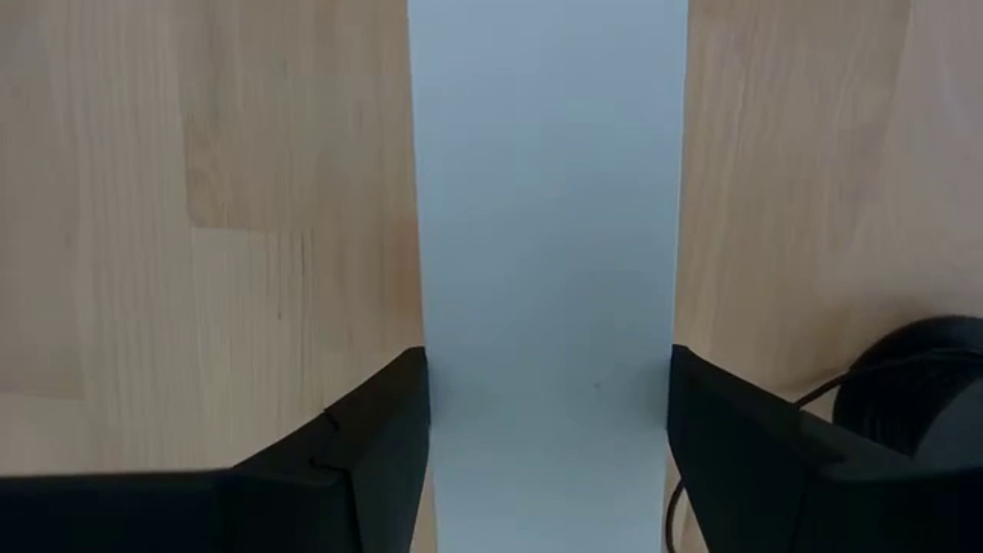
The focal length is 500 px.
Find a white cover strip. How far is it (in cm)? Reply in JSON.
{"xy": [547, 76], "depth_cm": 8.9}
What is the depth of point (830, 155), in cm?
15.5
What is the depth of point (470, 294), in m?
0.09
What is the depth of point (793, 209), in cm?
15.8
